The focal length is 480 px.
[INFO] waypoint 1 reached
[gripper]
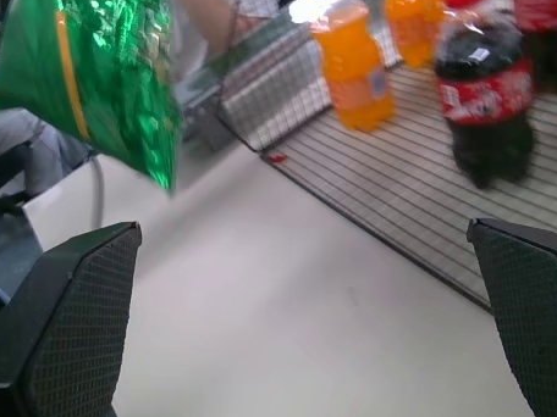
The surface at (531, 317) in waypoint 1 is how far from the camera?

From where the picture was taken, the surface at (531, 317) in waypoint 1 is about 8.1 cm away.

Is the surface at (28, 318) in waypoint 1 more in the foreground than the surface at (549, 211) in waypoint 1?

Yep

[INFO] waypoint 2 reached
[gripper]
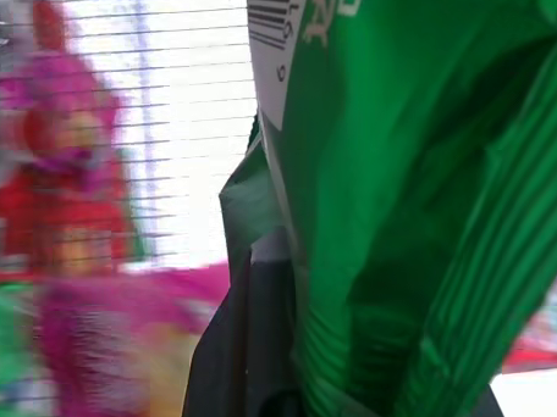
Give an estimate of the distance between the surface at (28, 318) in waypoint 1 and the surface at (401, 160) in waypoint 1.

Measured in 3D, the distance from the surface at (28, 318) in waypoint 1 to the surface at (401, 160) in waypoint 1 is 42.1 cm.

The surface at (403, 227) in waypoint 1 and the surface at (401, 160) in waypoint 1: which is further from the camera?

Between the surface at (401, 160) in waypoint 1 and the surface at (403, 227) in waypoint 1, the one that lies farther from the camera is the surface at (401, 160) in waypoint 1.

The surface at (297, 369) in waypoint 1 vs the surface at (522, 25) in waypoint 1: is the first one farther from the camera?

Nope

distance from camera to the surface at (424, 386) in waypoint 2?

The depth of the surface at (424, 386) in waypoint 2 is 5.8 cm.

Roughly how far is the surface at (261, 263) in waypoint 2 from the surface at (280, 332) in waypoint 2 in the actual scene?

Measured in 3D, the distance from the surface at (261, 263) in waypoint 2 to the surface at (280, 332) in waypoint 2 is 1.3 cm.

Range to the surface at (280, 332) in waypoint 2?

The z-distance from the camera to the surface at (280, 332) in waypoint 2 is 6.7 cm.

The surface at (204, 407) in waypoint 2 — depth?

The camera is separated from the surface at (204, 407) in waypoint 2 by 6.4 cm.

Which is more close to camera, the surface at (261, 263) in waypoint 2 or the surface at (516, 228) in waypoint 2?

Comparing the surface at (261, 263) in waypoint 2 with the surface at (516, 228) in waypoint 2, the nearer to the camera is the surface at (516, 228) in waypoint 2.

